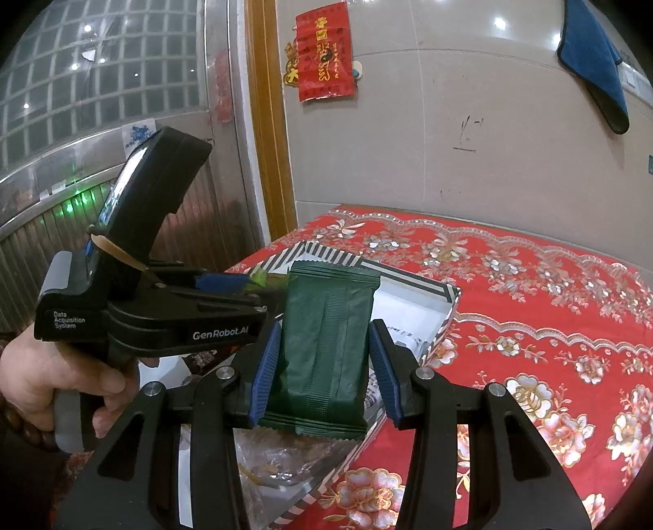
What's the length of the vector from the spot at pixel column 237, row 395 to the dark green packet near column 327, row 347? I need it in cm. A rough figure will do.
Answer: 5 cm
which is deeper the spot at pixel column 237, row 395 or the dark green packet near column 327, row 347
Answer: The dark green packet near column 327, row 347
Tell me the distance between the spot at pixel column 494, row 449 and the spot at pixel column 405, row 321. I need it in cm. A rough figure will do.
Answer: 21 cm
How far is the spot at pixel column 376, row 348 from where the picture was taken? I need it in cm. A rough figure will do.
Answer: 10 cm
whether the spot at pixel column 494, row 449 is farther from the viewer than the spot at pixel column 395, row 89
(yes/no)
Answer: No
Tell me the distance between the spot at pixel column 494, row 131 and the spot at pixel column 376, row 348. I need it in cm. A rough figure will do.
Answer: 53 cm
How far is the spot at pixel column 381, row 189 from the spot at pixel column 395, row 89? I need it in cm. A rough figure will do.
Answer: 25 cm
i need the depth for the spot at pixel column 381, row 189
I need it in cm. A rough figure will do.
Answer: 58 cm
